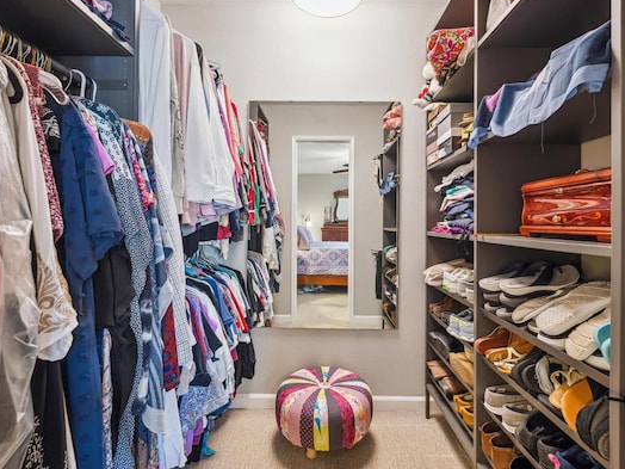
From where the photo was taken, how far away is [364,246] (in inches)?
85.9

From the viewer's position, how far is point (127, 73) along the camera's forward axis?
1157mm

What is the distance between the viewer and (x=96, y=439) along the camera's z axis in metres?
0.81

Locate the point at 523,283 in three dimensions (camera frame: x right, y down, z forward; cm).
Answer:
(71, 16, 122)

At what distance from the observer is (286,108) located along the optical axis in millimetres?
2145

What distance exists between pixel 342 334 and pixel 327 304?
204mm

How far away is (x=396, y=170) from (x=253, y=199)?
853 mm

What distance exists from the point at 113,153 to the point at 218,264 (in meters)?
1.23

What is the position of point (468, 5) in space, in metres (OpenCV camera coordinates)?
(0.75, -1.11, 1.73)

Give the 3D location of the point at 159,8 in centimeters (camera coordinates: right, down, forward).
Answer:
(-90, -133, 215)

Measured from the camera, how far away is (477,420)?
1471 mm

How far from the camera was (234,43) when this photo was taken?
216cm

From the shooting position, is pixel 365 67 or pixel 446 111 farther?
pixel 365 67

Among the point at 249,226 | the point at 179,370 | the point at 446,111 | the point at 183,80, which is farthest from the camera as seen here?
the point at 249,226

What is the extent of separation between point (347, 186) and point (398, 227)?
384 millimetres

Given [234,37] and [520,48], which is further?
[234,37]

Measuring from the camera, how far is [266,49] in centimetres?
215

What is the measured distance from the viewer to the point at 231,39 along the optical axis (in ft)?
7.08

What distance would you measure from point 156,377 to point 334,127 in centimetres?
163

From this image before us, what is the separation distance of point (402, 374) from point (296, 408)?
0.79 metres

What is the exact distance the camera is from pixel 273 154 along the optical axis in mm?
2174

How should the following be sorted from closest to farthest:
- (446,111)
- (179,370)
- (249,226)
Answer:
(179,370), (446,111), (249,226)

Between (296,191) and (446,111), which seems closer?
(446,111)
